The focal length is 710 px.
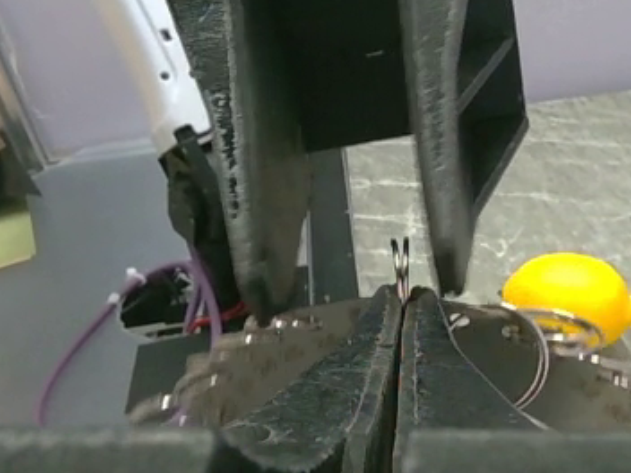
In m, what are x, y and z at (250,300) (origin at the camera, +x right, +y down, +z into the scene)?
(-0.012, 0.012, 0.137)

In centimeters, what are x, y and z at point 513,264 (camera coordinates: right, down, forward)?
(16.1, 2.3, 55.9)

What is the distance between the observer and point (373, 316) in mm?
123

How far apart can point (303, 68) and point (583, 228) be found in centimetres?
45.4

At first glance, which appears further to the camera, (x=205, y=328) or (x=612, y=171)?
(x=612, y=171)

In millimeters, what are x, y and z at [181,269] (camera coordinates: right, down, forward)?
(-109, 27, 613)

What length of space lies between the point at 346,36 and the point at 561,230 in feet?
1.471

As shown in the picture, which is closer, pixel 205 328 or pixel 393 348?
pixel 393 348

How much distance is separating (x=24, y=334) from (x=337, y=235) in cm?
25.9

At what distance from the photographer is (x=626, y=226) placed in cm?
57.0

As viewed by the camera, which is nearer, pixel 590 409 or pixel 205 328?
pixel 590 409

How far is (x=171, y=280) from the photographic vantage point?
0.603m

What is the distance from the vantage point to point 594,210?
59.6 cm

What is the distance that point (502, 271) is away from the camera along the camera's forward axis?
1.814 ft

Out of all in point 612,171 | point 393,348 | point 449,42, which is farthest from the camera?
point 612,171

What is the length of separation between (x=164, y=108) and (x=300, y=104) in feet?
0.972

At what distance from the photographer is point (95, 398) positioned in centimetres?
51.7

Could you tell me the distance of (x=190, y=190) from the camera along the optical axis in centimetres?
48.1

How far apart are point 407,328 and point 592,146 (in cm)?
63.3

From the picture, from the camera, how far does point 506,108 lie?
7.20 inches

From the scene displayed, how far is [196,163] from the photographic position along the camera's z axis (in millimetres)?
474

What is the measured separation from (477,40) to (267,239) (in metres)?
0.075

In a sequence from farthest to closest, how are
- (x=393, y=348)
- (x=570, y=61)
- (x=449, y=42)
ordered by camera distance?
(x=570, y=61), (x=449, y=42), (x=393, y=348)
